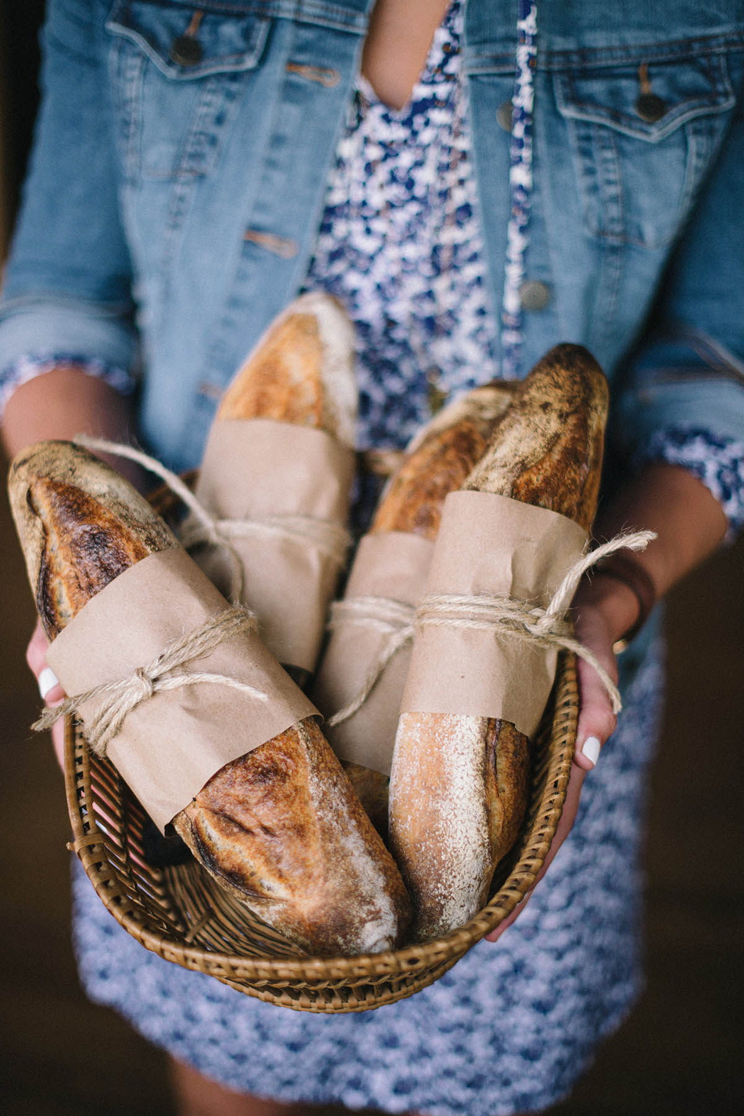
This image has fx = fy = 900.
The wicker basket seen at <248, 941> sits 43.5 centimeters from the camera.
The kraft paper sleeve seen at <185, 712> is roughly 10.2 centimeters across.
The wicker basket seen at <248, 941> is roughly 24.9 centimeters across.
Measured from the camera, the crusty baguette seen at <492, 751> is 42.7 centimeters away.
Taking depth into account, the crusty baguette seen at <492, 751> and the kraft paper sleeve seen at <185, 712> are 14.5 centimeters apart.
The crusty baguette seen at <492, 751> is approximately 6.2 centimeters in width.
